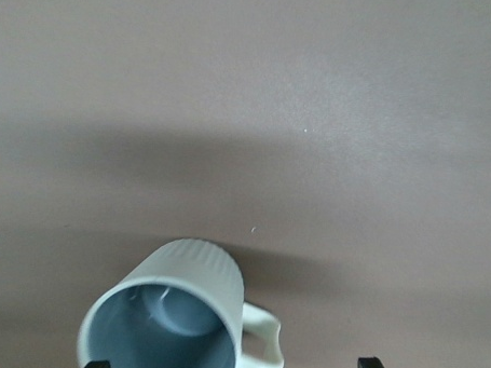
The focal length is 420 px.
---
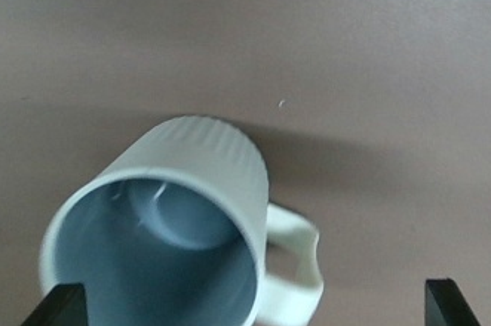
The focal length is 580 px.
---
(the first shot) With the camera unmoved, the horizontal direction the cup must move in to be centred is right.
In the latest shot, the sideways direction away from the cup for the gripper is right.
